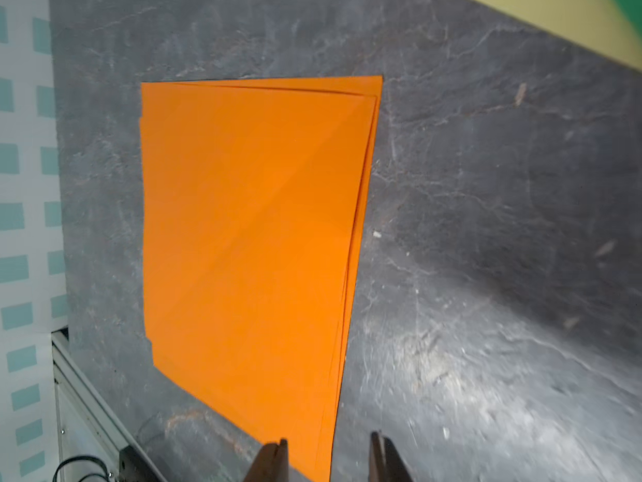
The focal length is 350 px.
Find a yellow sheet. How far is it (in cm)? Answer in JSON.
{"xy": [559, 1], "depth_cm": 10.7}
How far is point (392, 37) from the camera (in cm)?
13.9
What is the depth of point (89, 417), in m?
0.426
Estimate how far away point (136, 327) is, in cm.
31.5
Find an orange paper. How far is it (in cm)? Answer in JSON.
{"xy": [256, 150], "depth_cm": 19.2}
